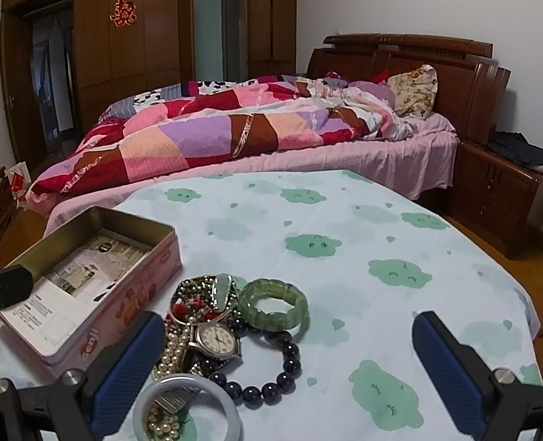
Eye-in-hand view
Could you estimate how far the point at (131, 68) is from the camera? Measure in cm. Roughly is fine. -> 269 centimeters
Could you estimate how far the point at (450, 343) is from the camera? Measure in cm. Roughly is fine. -> 8 centimeters
Could you estimate how far the point at (490, 177) is from the camera? Measure in cm. Roughly is fine. -> 119 centimeters
Could you estimate how far the point at (336, 144) is from the camera? Measure in cm. Roughly is fine. -> 119 centimeters
Could you estimate how far the point at (163, 191) is from the camera? Measure in cm. Roughly is fine. -> 47 centimeters
Could you estimate how far the point at (53, 302) is from the camera? Measure in cm. Roughly is fine. -> 25 centimeters
